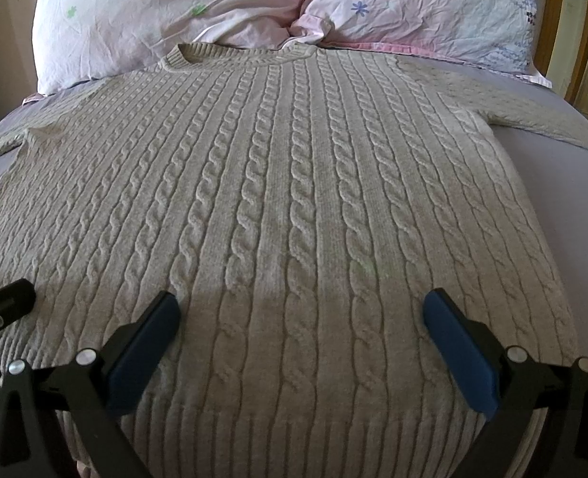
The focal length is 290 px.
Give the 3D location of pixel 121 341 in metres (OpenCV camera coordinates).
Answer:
(-0.052, 0.032, 0.074)

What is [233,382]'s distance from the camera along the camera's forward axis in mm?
95

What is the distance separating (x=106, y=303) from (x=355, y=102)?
23.2 centimetres

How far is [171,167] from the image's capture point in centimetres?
17.5

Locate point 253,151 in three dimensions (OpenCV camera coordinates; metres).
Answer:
(-0.026, -0.056, 0.181)

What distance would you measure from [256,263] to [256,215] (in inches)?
1.16

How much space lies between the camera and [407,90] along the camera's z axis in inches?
9.76

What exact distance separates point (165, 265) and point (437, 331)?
0.12 meters

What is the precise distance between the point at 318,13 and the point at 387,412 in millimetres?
520

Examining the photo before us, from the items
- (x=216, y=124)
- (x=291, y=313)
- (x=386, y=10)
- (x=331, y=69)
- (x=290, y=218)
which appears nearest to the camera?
(x=291, y=313)

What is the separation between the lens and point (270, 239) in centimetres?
13.6

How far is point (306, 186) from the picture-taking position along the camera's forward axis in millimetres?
159

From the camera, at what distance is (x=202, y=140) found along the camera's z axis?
7.70 inches

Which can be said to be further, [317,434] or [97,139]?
[97,139]

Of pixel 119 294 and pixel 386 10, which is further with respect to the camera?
pixel 386 10

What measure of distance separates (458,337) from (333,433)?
0.05m

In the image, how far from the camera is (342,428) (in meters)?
0.08

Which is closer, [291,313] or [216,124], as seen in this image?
[291,313]

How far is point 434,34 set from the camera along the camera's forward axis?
0.37m

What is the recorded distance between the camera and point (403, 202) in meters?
0.15

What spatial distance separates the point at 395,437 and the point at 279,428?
0.04 meters

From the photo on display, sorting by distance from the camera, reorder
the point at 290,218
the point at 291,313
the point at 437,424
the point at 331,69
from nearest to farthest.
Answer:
the point at 437,424
the point at 291,313
the point at 290,218
the point at 331,69

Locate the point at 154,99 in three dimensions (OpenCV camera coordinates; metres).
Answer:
(-0.151, -0.145, 0.260)
